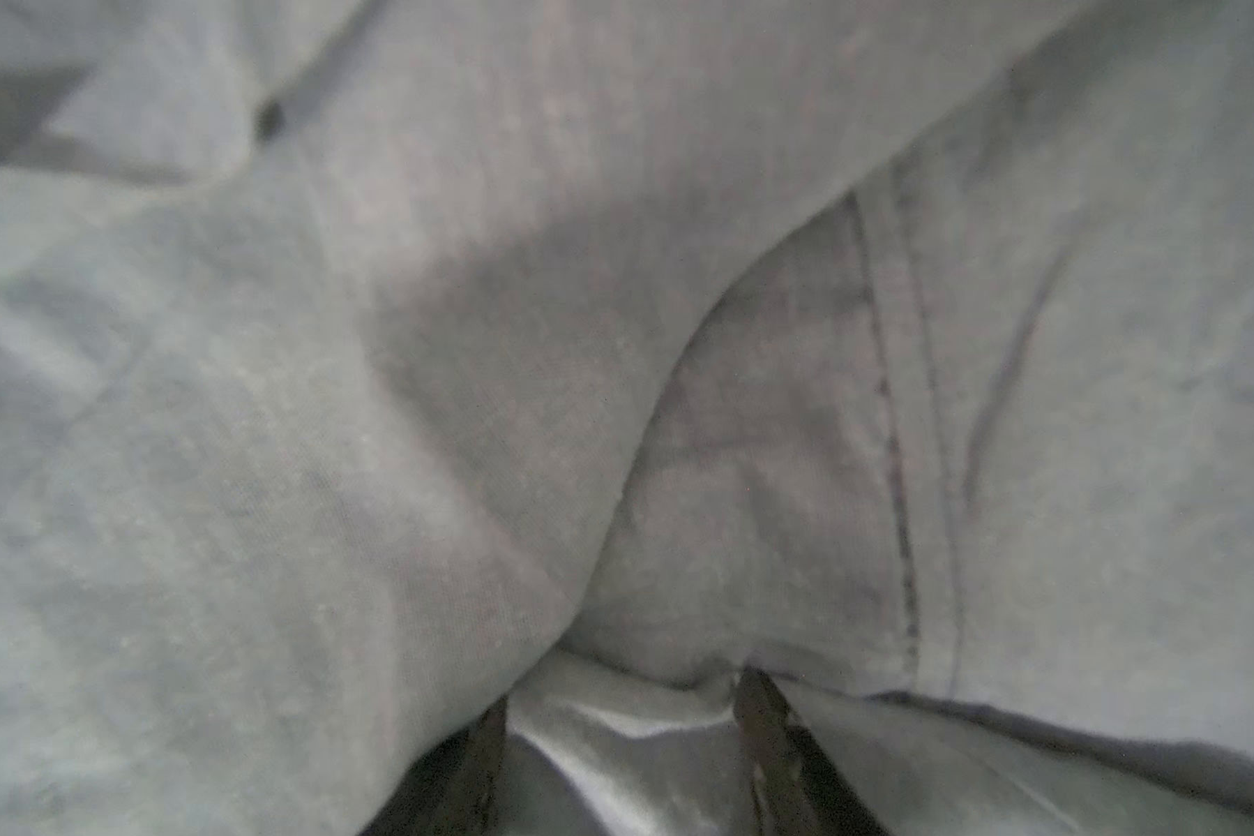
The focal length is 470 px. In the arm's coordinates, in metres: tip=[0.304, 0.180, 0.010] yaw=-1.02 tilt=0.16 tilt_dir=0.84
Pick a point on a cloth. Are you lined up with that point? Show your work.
Cloth: pixel (681, 341)
Going straight down, the gripper lands at: (610, 691)
Gap right in the picture ≈ 0.012 m
Gap up in the picture ≈ 0.063 m
Picture right, in the arm's axes = (cos(yaw), sin(yaw)) = (cos(-1.02), sin(-1.02)) = (0.523, -0.852)
Picture up, in the arm's axes = (-sin(yaw), cos(yaw)) = (0.852, 0.523)
Move = gap right · picture right + gap up · picture up = 0.012 · (0.523, -0.852) + 0.063 · (0.852, 0.523) = (0.060, 0.023) m
Goal = tip + move = (0.304, 0.180) + (0.060, 0.023) = (0.364, 0.203) m
Length of the move = √(0.060² + 0.023²) = 0.064 m
Lined up (within 0.02 m)? 0.064 ≥ 0.02, so no
